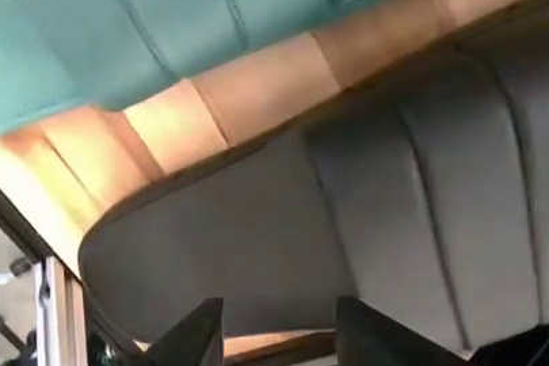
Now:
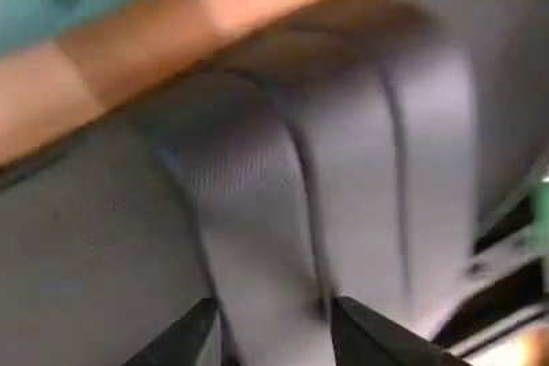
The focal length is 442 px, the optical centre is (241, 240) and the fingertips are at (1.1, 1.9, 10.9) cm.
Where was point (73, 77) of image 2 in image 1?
[318, 60]
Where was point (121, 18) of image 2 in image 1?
[372, 11]
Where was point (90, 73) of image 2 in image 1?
[332, 57]
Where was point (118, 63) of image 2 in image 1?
[358, 48]
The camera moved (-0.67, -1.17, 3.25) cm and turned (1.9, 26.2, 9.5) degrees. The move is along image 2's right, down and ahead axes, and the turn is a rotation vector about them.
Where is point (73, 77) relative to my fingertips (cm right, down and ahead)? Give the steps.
In image 1: (318, 60)
Lens distortion: small, but the parallax is too slight for a reliable depth
Depth ≈ 13.8 cm
Right of the camera = (x - centre x) · depth / focal length = (73 - 241) · 13.8 / 442 = -5.2 cm
Down from the camera = (y - centre y) · depth / focal length = (77 - 240) · 13.8 / 442 = -5.1 cm
Offset = (right, down, depth) - fingertips = (-5.2, -5.1, 13.8) - (1.1, 1.9, 10.9) = (-6.3, -7.0, 2.9) cm
Would closing now pinch that exact spot? no
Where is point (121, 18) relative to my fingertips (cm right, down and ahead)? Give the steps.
In image 1: (372, 11)
Lens distortion: small
Without the rotation = (372, 11) rotated by (-1.9, -26.2, -9.5) degrees = (128, 30)
Shift in y = 30 - 18 = 12 px
Pixels from centre = 30 - 240 = -210 px
Depth = (focal length · move down - pixels from centre · move ahead) / shift = (442 · (-1.17) - (-210) · 3.25) / 12 = (-517.14 - (-682.5)) / 12 = 165.36 / 12 = 13.8 cm
Right of the camera = (x - centre x) · depth / focal length = (121 - 241) · 13.8 / 442 = -3.7 cm
Down from the camera = (y - centre y) · depth / focal length = (18 - 240) · 13.8 / 442 = -6.9 cm
Offset = (right, down, depth) - fingertips = (-3.7, -6.9, 13.8) - (1.1, 1.9, 10.9) = (-4.8, -8.8, 2.9) cm
Would closing now pinch that exact spot? no
